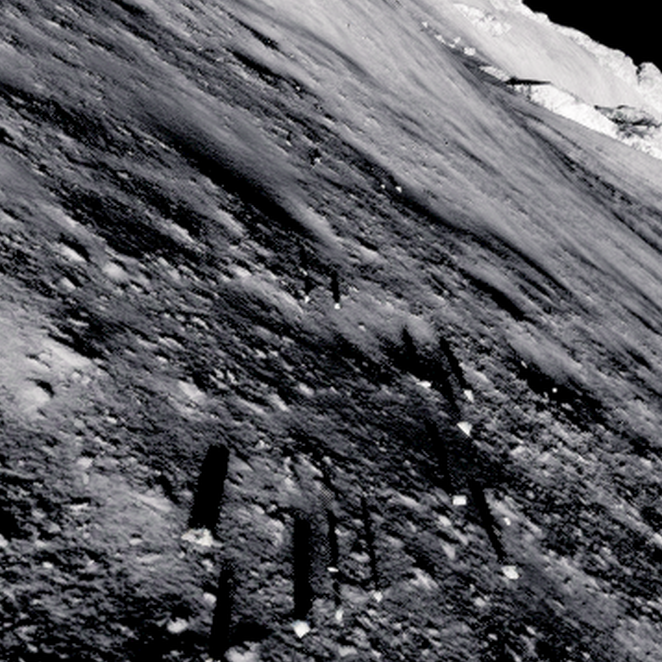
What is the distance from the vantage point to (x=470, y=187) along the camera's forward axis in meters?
7.29

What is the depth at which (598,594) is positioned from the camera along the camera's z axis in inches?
93.3

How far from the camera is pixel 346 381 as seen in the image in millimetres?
2474

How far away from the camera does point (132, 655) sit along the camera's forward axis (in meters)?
1.06

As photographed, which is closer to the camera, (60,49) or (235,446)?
(235,446)

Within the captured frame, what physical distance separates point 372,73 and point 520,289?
4809mm

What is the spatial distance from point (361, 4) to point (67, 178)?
10.7 m

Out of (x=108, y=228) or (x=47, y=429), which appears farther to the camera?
(x=108, y=228)

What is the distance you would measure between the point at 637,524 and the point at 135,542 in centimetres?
291

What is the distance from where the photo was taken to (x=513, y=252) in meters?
6.34

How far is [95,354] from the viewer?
1.64 metres

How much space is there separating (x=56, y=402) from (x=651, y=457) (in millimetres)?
4041

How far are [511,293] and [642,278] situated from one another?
6.79 metres

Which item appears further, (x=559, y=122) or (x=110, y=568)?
(x=559, y=122)

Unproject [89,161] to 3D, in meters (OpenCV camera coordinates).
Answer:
(-1.05, -0.73, 2.55)

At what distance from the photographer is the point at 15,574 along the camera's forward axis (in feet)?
3.50

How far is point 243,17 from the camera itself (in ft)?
22.4

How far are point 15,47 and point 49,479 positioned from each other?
2707mm

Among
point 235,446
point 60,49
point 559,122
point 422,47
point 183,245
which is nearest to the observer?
point 235,446

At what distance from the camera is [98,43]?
3860mm

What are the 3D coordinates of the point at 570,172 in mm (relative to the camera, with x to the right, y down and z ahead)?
(5910, -3884, 15449)

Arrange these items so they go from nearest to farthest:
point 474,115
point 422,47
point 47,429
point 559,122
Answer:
point 47,429, point 474,115, point 422,47, point 559,122

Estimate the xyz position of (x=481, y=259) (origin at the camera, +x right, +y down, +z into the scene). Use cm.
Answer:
(130, -60, 531)
